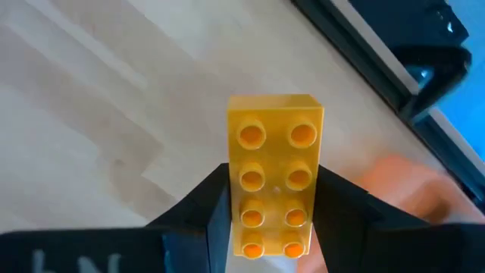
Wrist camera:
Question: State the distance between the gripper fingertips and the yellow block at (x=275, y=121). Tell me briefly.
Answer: Close to 3.7 centimeters.

